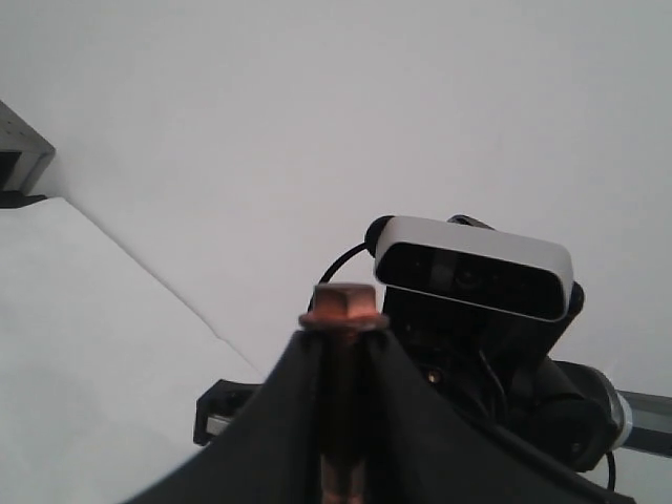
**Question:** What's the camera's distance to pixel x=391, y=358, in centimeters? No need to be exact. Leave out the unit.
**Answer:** 10

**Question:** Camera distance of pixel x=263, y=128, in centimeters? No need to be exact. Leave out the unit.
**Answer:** 69

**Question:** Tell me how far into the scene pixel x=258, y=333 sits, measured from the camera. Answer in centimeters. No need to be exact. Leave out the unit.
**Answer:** 74

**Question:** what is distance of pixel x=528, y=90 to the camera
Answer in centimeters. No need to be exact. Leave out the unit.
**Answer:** 63

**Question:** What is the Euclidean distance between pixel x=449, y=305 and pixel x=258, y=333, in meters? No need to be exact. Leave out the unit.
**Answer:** 0.58

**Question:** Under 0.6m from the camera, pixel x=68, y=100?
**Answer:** no

